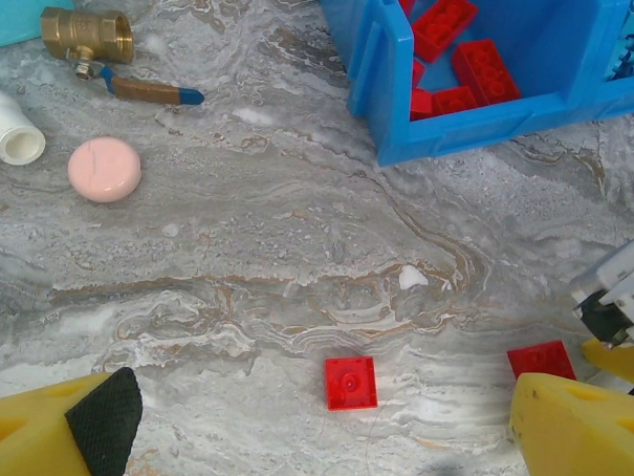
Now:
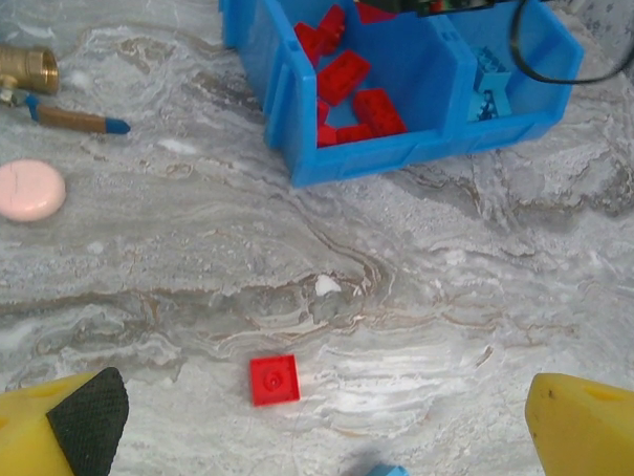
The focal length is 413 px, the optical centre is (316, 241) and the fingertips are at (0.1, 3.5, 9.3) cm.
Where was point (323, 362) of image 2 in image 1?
[404, 364]
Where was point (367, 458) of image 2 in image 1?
[447, 473]
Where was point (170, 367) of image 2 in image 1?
[243, 360]
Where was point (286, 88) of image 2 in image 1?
[376, 49]
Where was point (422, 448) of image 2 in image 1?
[512, 468]
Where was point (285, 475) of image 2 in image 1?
out of view
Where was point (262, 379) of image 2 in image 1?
[338, 379]
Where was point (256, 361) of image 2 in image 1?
[331, 360]
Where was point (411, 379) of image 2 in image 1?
[503, 389]
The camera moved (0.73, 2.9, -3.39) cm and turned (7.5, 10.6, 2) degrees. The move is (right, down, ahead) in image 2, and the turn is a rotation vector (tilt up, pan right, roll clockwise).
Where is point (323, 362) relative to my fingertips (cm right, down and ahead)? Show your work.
Match in image 1: (404, 364)
Lens distortion: small
With the camera's turn undone = (404, 364) rotated by (-7.5, -10.6, -2) degrees = (334, 420)
Disparity in y = 420 - 362 = 58 px
Pixels from centre = 420 - 241 = 179 px
Depth = (focal length · move down - pixels from centre · move ahead) / disparity = (413 · 2.9 - 179 · (-3.39)) / 58 = (1197.7 - (-606.81)) / 58 = 1804.51 / 58 = 31.1 cm
Right of the camera = (x - centre x) · depth / focal length = (323 - 316) · 31.1 / 413 = 0.5 cm
Down from the camera = (y - centre y) · depth / focal length = (362 - 241) · 31.1 / 413 = 9.1 cm
Offset = (right, down, depth) - fingertips = (0.5, 9.1, 31.1) - (0.1, 3.5, 9.3) = (0.4, 5.6, 21.8) cm
If I closed now, would that point be between the fingertips? no
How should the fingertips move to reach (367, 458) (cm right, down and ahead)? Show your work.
Match in image 1: (447, 473)
Lens distortion: small
With the camera's turn undone = (447, 473) rotated by (-7.5, -10.6, -2) degrees = (383, 534)
Disparity in y = 534 - 458 = 76 px
Pixels from centre = 534 - 241 = 293 px
Depth = (focal length · move down - pixels from centre · move ahead) / disparity = (413 · 2.9 - 293 · (-3.39)) / 76 = (1197.7 - (-993.27)) / 76 = 2190.97 / 76 = 28.8 cm
Right of the camera ≈ 3.6 cm
Down from the camera ≈ 15.3 cm
Offset = (right, down, depth) - fingertips = (3.6, 15.3, 28.8) - (0.1, 3.5, 9.3) = (3.5, 11.8, 19.5) cm
If I closed now, would that point be between the fingertips? no
